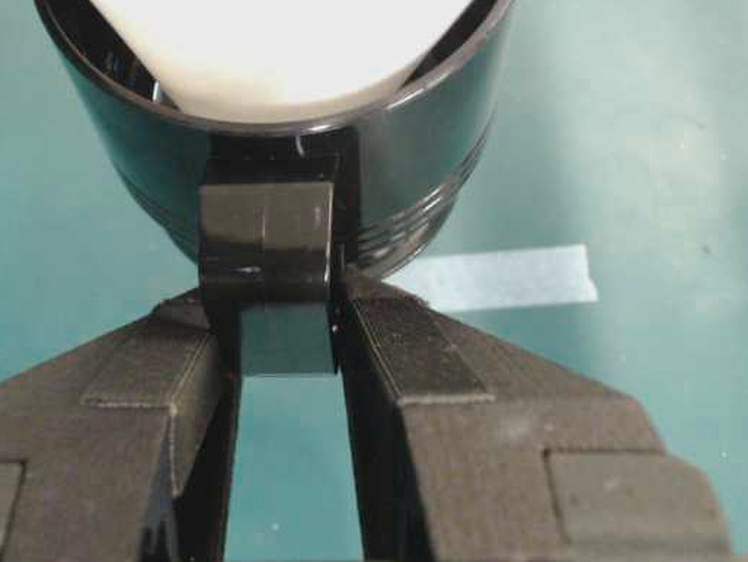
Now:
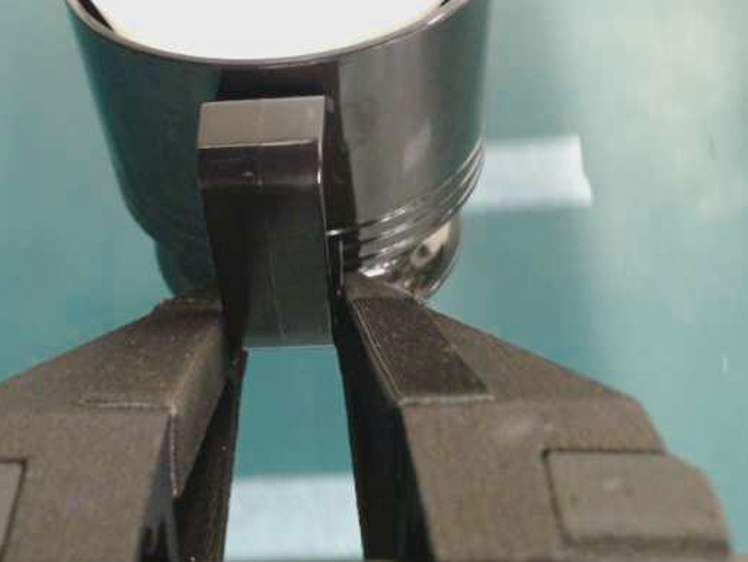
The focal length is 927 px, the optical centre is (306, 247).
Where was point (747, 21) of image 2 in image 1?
[736, 131]
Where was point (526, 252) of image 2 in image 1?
[536, 347]
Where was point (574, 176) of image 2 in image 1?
[579, 276]
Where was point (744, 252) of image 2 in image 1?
[737, 347]
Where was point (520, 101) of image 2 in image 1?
[529, 206]
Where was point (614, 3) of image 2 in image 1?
[614, 116]
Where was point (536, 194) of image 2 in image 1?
[545, 293]
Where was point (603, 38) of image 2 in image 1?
[604, 148]
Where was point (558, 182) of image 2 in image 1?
[565, 282]
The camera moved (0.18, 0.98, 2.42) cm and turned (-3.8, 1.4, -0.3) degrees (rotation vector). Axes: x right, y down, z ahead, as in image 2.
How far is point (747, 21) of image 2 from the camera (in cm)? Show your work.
Same point in image 1: (736, 131)
Lens distortion: small
Without the rotation = (736, 131) rotated by (3.8, -1.4, 0.3) degrees = (714, 72)
Parallax in y = 72 − 21 = 51 px
Pixels from centre = 72 − 247 = -175 px
Depth = (focal length × move down − pixels from centre × move ahead) ÷ parallax = (927 × 0.98 − (-175) × 2.42) ÷ 51 = (908.46 − (-423.5)) ÷ 51 = 1331.96 ÷ 51 = 26.1 cm
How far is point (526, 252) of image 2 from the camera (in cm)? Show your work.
Same point in image 1: (536, 347)
Lens distortion: small
Without the rotation = (536, 347) rotated by (3.8, -1.4, 0.3) degrees = (511, 286)
Parallax in y = 286 − 252 = 34 px
Pixels from centre = 286 − 247 = 39 px
Depth = (focal length × move down − pixels from centre × move ahead) ÷ parallax = (927 × 0.98 − 39 × 2.42) ÷ 34 = (908.46 − 94.38) ÷ 34 = 814.08 ÷ 34 = 23.9 cm
